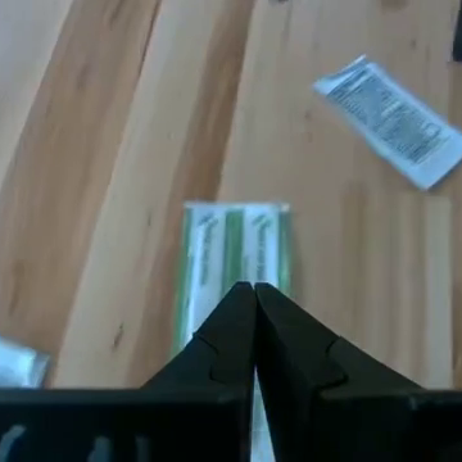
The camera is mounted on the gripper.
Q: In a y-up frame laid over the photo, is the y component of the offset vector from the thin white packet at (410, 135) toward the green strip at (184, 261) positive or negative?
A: negative
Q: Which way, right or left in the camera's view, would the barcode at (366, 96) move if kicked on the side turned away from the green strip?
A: left
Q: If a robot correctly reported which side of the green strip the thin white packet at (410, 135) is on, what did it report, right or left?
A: right
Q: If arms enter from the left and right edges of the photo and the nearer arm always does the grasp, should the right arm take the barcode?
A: yes
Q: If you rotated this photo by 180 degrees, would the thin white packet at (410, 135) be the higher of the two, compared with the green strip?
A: no
